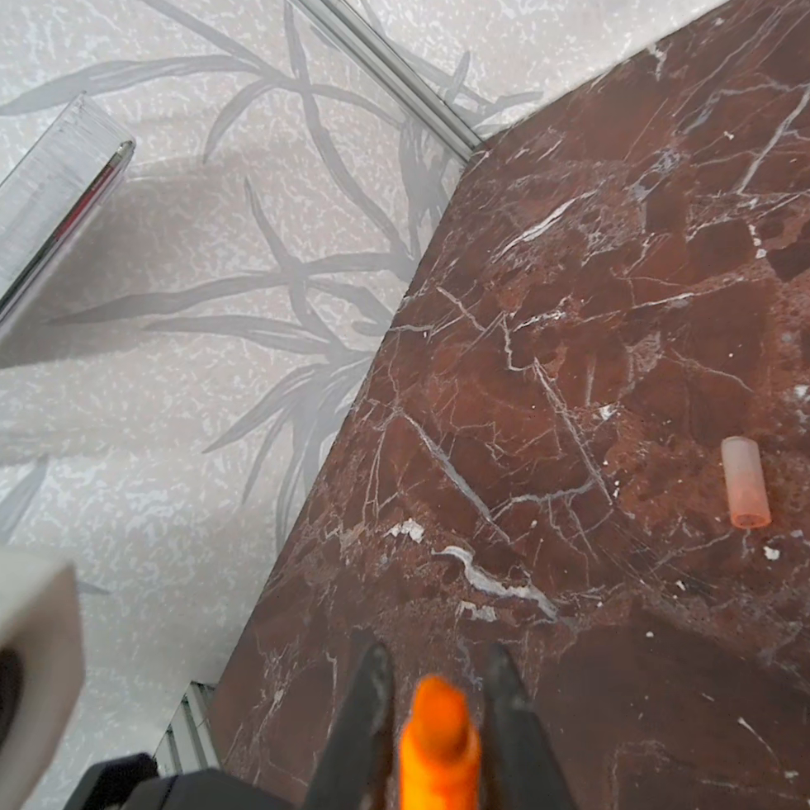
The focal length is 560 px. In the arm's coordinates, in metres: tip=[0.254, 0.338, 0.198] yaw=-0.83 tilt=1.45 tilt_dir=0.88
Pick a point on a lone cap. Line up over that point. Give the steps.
Lone cap: at (745, 482)
Where the gripper would land: (422, 669)
Error right in the image ≈ 0.022 m
Error up in the image ≈ 0.118 m
Image right, in the arm's axes = (cos(yaw), sin(yaw)) = (cos(-0.83), sin(-0.83)) = (0.675, -0.738)
Image up, in the arm's axes = (-sin(yaw), cos(yaw)) = (0.738, 0.675)
Move = error right × image right + error up × image up = 0.022 × (0.675, -0.738) + 0.118 × (0.738, 0.675) = (0.102, 0.063) m
Goal = tip + move = (0.254, 0.338) + (0.102, 0.063) = (0.356, 0.401) m
Distance to move = √(0.102² + 0.063²) = 0.120 m
Lined up before the move (within 0.02 m)? 0.120 ≥ 0.02, so no
